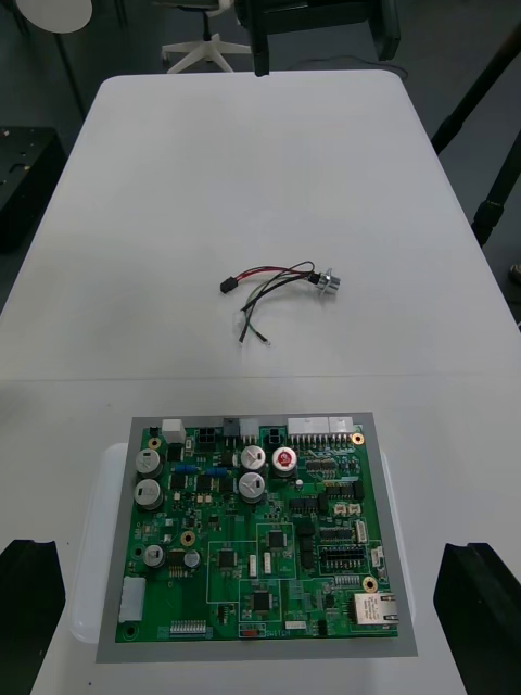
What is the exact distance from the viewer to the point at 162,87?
101.2 cm

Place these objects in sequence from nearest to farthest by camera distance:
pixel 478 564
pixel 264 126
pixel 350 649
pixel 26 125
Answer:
pixel 478 564, pixel 350 649, pixel 264 126, pixel 26 125

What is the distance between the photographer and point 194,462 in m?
0.32

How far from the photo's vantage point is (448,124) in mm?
1112

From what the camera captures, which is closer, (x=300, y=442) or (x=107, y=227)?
(x=300, y=442)

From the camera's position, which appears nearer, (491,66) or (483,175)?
(491,66)

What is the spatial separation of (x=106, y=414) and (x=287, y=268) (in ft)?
1.06

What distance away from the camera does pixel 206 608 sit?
0.27 metres

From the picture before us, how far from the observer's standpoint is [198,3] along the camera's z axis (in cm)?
219.4

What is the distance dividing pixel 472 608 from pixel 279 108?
3.399 feet

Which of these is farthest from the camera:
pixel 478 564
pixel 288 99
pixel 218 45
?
pixel 218 45

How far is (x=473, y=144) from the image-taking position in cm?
221.9

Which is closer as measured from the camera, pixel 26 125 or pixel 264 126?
pixel 264 126

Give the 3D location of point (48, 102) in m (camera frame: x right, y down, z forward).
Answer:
(-1.167, -1.394, 2.389)

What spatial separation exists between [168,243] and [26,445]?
1.193 ft

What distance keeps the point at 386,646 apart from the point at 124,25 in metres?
3.94

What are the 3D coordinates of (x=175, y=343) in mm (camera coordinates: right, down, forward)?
(-104, -7, 565)

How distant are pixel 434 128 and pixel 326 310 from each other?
2172 mm

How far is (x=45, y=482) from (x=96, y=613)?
146 mm

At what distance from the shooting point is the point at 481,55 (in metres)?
2.74

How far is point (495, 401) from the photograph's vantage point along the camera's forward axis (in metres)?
0.50

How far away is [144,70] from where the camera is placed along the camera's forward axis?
8.739ft

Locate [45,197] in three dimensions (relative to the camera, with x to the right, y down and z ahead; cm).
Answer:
(-92.6, -67.1, 187.2)
